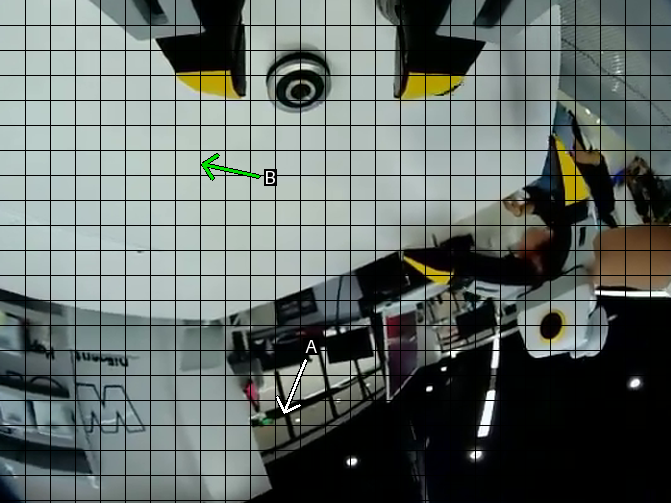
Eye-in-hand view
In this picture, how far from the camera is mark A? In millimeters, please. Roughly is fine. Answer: I'd say 3229 mm.
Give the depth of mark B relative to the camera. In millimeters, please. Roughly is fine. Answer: Its depth is about 211 mm.
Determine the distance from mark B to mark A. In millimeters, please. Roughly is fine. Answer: About 3881 mm, straight-line.
